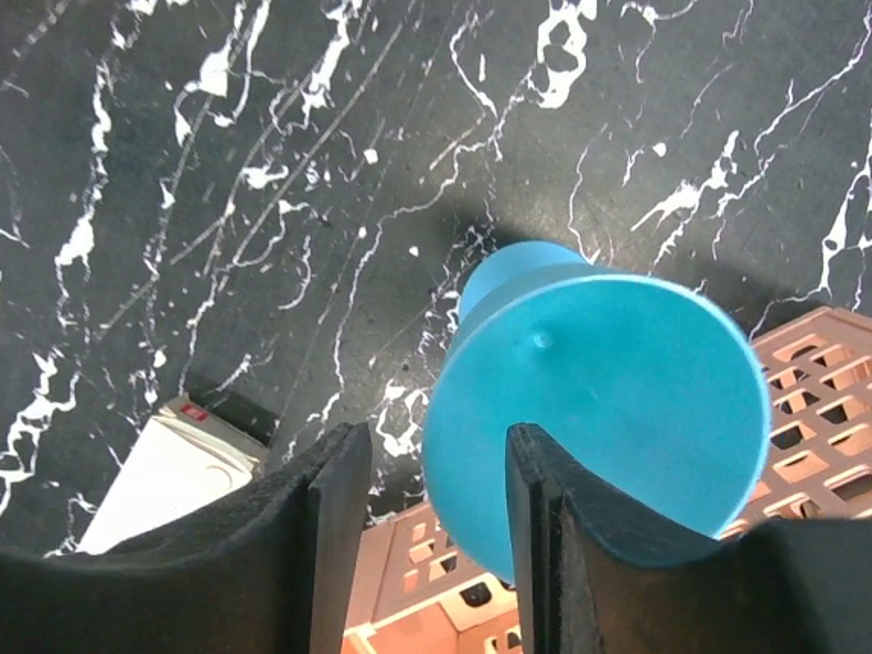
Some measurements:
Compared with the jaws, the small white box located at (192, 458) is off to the left.
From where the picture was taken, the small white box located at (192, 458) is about 0.288 m away.
